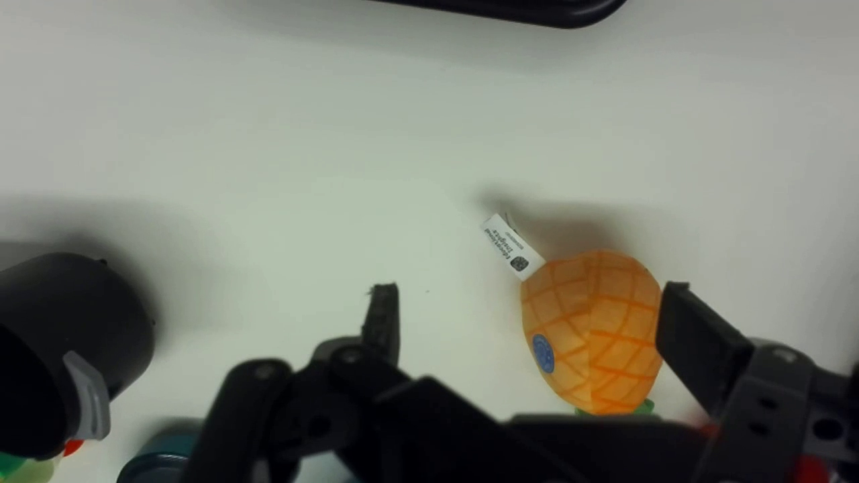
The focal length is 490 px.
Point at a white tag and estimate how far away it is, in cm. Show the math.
Pixel: (523, 260)
Opposite edges: (485, 222), (534, 272)
Apparent size = sqrt((534 - 485)^2 + (272 - 222)^2) = 70 px
Physical size: about 4.2 cm
Depth = focal length * physical size / apparent size = 490 * 4.2 / 70 = 29.4 cm
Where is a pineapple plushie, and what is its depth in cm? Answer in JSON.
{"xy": [592, 292], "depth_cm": 25.9}
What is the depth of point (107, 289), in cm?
33.7
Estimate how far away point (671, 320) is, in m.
0.152
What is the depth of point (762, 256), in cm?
31.9
